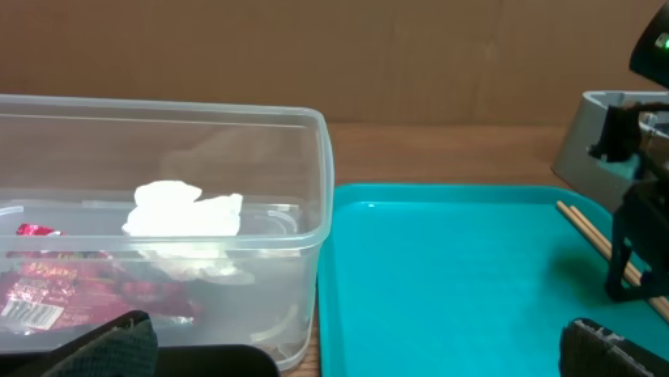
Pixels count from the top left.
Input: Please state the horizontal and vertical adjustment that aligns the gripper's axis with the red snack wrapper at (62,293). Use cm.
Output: Left 16.0 centimetres / down 7.9 centimetres.
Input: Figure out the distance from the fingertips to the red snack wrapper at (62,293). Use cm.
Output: 20.7 centimetres.
